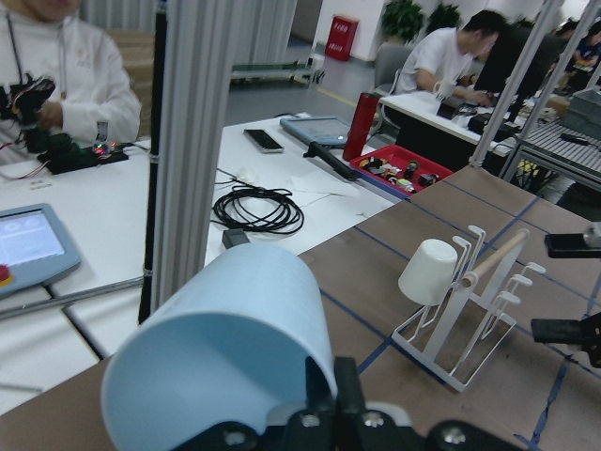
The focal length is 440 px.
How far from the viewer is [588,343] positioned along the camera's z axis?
0.361 meters

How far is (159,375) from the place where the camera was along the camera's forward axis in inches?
6.53

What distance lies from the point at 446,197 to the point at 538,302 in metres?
0.416

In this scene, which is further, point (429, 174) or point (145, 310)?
point (429, 174)

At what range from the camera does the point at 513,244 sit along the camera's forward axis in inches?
27.52

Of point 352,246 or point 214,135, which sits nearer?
point 214,135

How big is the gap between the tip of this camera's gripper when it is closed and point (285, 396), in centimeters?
3.5

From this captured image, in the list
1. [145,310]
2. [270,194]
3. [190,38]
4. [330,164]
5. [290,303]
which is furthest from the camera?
[330,164]

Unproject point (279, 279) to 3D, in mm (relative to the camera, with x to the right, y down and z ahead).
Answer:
(-9, 20, 168)

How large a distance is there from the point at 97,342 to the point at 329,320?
1.199 ft

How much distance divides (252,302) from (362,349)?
573 millimetres

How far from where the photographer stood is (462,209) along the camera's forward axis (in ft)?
3.880

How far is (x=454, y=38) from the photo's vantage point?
2489 millimetres

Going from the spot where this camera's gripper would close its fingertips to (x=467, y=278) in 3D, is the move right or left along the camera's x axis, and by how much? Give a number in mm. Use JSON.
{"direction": "right", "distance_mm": 206}

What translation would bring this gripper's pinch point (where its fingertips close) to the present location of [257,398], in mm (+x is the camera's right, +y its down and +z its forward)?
(-32, 16, 25)

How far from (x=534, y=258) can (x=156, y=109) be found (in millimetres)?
939

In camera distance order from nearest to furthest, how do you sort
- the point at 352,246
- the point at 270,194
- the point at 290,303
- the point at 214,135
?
1. the point at 290,303
2. the point at 214,135
3. the point at 352,246
4. the point at 270,194

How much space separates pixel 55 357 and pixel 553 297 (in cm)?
93.7

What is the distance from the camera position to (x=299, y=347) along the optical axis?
199 millimetres

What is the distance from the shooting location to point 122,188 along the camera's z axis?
1049 millimetres

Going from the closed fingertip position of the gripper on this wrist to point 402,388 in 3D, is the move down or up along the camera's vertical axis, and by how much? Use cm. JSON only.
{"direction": "down", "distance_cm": 17.7}

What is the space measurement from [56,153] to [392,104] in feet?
5.422

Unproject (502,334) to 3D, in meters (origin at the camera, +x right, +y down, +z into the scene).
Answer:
(0.358, 0.192, 0.778)

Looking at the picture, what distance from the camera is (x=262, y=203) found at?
3.689 feet

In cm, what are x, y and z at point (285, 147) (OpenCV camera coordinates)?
(-5.7, -27.0, 146.5)

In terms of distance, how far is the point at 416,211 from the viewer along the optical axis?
111.1 centimetres

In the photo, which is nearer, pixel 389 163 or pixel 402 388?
pixel 402 388
